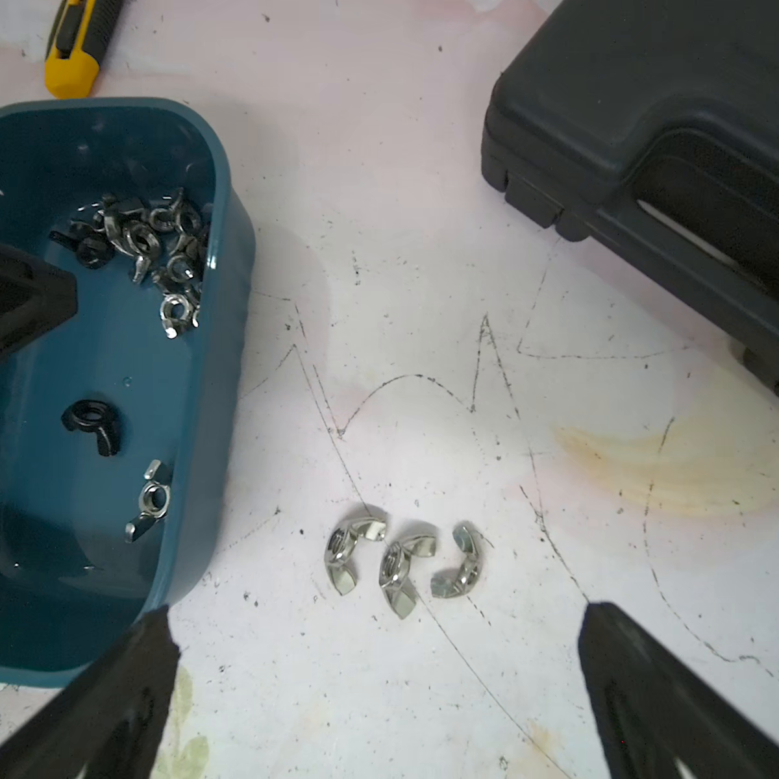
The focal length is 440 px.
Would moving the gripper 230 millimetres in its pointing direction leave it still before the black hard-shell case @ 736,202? No.
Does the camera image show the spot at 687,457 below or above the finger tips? Above.
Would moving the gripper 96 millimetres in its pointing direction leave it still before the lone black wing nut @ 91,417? Yes.
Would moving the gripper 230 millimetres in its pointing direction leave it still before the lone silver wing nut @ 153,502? No.
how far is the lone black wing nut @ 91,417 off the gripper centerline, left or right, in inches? Left by 6 inches.
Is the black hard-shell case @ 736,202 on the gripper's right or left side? Right.
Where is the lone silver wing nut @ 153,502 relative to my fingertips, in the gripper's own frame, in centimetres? Left by 12 centimetres, down by 8 centimetres, forward by 13 centimetres.
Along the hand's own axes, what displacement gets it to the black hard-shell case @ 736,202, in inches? Right by 6 inches, up by 3 inches, forward by 6 inches.
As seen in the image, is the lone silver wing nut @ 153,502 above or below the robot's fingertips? Above.
